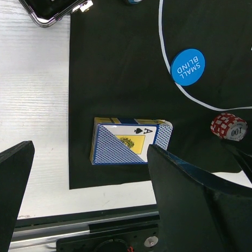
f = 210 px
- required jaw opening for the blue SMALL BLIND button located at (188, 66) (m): 0.051
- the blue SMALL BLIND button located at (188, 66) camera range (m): 0.291
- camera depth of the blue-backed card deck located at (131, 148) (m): 0.307
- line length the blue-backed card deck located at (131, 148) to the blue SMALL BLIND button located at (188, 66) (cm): 13.8
